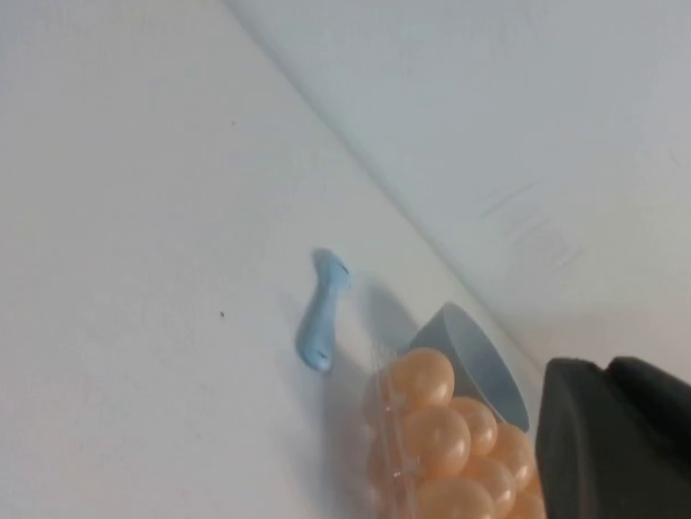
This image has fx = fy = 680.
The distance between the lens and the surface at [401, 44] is seventy-six centimetres.
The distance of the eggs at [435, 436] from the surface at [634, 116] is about fifty-five centimetres.
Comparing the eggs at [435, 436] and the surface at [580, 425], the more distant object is the eggs at [435, 436].
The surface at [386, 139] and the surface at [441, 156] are seven centimetres apart.
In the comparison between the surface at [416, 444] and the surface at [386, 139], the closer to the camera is the surface at [416, 444].
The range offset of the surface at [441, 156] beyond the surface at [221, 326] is forty-six centimetres.
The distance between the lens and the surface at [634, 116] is seventy-seven centimetres.
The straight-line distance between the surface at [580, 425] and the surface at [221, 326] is twenty-nine centimetres.
